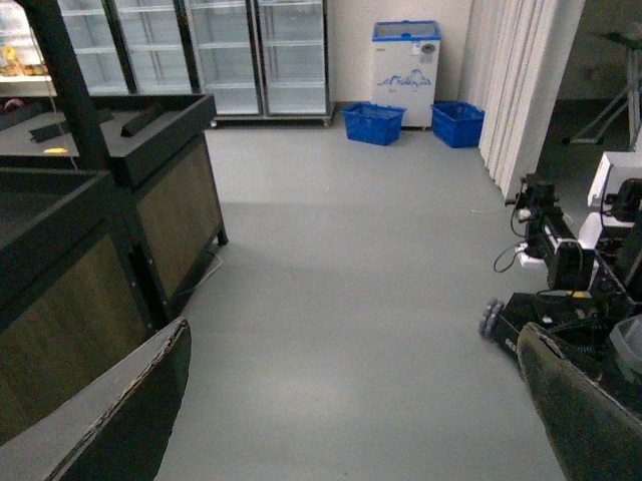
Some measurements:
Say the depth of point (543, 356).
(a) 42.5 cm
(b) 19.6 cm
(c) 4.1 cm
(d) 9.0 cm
(d) 9.0 cm
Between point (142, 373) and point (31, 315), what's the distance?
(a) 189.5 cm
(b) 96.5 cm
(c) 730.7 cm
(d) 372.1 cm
(b) 96.5 cm
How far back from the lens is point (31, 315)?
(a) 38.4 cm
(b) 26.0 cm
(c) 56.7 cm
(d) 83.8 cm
(d) 83.8 cm
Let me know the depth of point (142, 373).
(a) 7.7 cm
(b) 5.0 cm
(a) 7.7 cm
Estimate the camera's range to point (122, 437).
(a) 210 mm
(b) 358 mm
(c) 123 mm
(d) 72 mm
(d) 72 mm
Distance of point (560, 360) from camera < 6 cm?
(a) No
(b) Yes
(a) No
